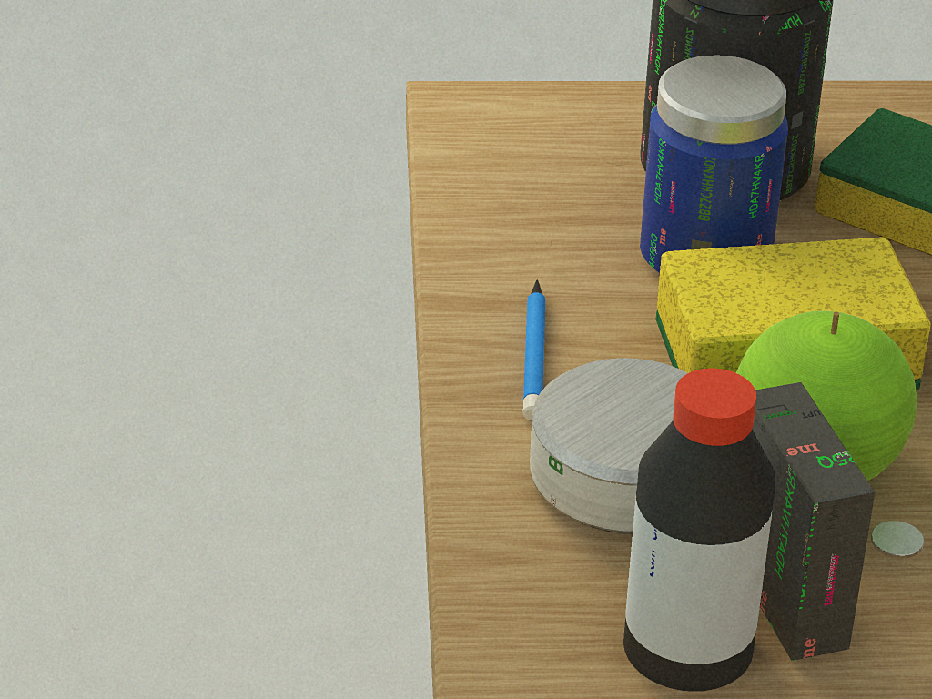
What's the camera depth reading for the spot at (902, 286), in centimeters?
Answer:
113.4 cm
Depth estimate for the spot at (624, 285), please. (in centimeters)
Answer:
119.7 cm
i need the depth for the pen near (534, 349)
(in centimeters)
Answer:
113.9 cm
